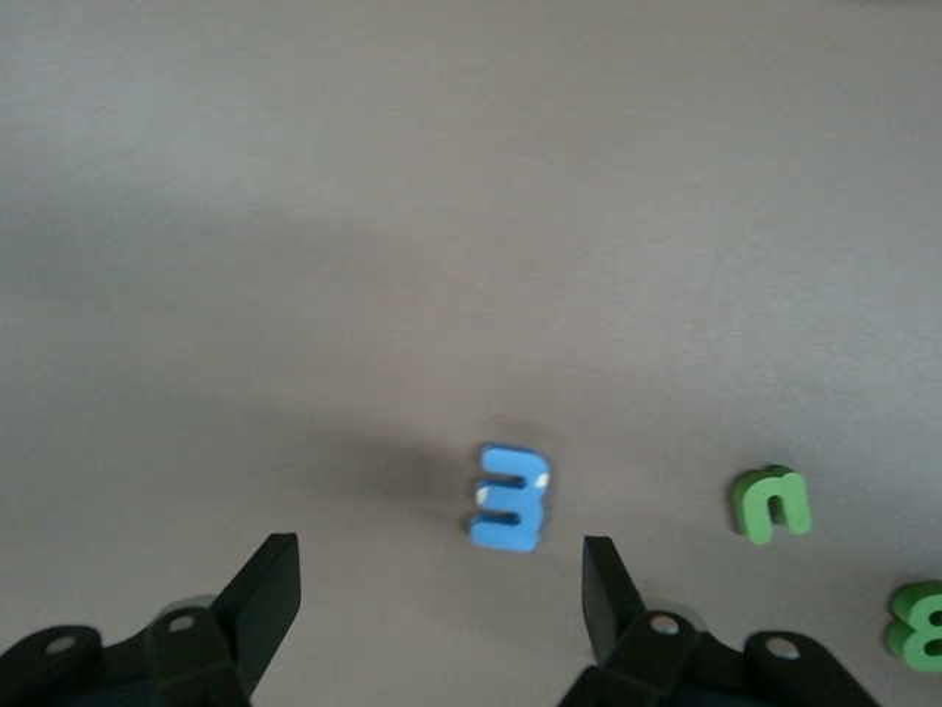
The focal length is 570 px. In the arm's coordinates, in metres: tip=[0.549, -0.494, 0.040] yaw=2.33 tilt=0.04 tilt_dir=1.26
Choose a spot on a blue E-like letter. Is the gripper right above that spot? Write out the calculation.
Blue E-like letter: pixel (511, 500)
Spot straight below the gripper: (445, 515)
Gap right in the image ~ 0.024 m
Gap up in the image ~ 0.008 m
Image right, in the arm's axes = (cos(yaw), sin(yaw)) = (cos(2.33), sin(2.33)) = (-0.688, 0.725)
Image up, in the arm's axes = (-sin(yaw), cos(yaw)) = (-0.725, -0.688)
Move = gap right * image right + gap up * image up = 0.024 * (-0.688, 0.725) + 0.008 * (-0.725, -0.688) = (-0.022, 0.012) m
Target = tip + move = (0.549, -0.494) + (-0.022, 0.012) = (0.527, -0.482) m
Length of the move = sqrt((-0.022)**2 + 0.012**2) = 0.025 m
Lined up (within 0.02 m)? 0.025 >= 0.02, so no
